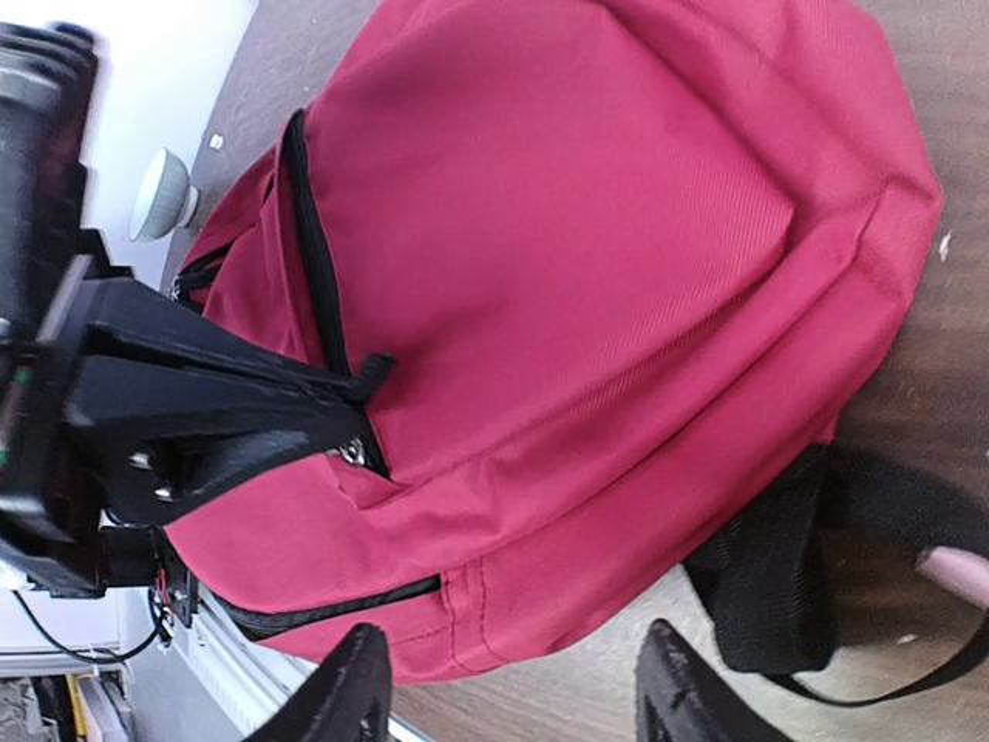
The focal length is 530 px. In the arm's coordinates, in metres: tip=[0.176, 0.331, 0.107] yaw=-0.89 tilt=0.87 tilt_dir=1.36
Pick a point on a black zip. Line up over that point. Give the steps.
Black zip: pixel (255, 625)
Spot straight below the gripper: (629, 593)
Error right in the image ≈ -0.167 m
Error up in the image ≈ -0.036 m
Image right, in the arm's axes = (cos(yaw), sin(yaw)) = (cos(-0.89), sin(-0.89)) = (0.629, -0.777)
Image up, in the arm's axes = (-sin(yaw), cos(yaw)) = (0.777, 0.629)
Move = error right * image right + error up * image up = -0.167 * (0.629, -0.777) + (-0.036) * (0.777, 0.629) = (-0.133, 0.107) m
Target = tip + move = (0.176, 0.331) + (-0.133, 0.107) = (0.043, 0.438) m
Length of the move = sqrt((-0.133)^2 + 0.107^2) = 0.171 m
Lined up before the move (within 0.02 m)? 0.171 >= 0.02, so no
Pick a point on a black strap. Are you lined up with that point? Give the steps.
Black strap: pixel (757, 575)
Spot straight below the gripper: (629, 593)
Error right in the image ≈ 0.037 m
Error up in the image ≈ 0.006 m
Image right, in the arm's axes = (cos(yaw), sin(yaw)) = (cos(-0.89), sin(-0.89)) = (0.629, -0.777)
Image up, in the arm's axes = (-sin(yaw), cos(yaw)) = (0.777, 0.629)
Move = error right * image right + error up * image up = 0.037 * (0.629, -0.777) + 0.006 * (0.777, 0.629) = (0.028, -0.025) m
Target = tip + move = (0.176, 0.331) + (0.028, -0.025) = (0.204, 0.306) m
Length of the move = sqrt(0.028^2 + (-0.025)^2) = 0.038 m
Lined up (within 0.02 m)? 0.038 >= 0.02, so no
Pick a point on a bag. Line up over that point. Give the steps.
Bag: pixel (626, 231)
Spot straight below the gripper: (629, 593)
Error right in the image ≈ 0.008 m
Error up in the image ≈ 0.104 m
Image right, in the arm's axes = (cos(yaw), sin(yaw)) = (cos(-0.89), sin(-0.89)) = (0.629, -0.777)
Image up, in the arm's axes = (-sin(yaw), cos(yaw)) = (0.777, 0.629)
Move = error right * image right + error up * image up = 0.008 * (0.629, -0.777) + 0.104 * (0.777, 0.629) = (0.086, 0.059) m
Target = tip + move = (0.176, 0.331) + (0.086, 0.059) = (0.262, 0.390) m
Length of the move = sqrt(0.086^2 + 0.059^2) = 0.104 m
Lined up before the move (within 0.02 m)? 0.104 >= 0.02, so no
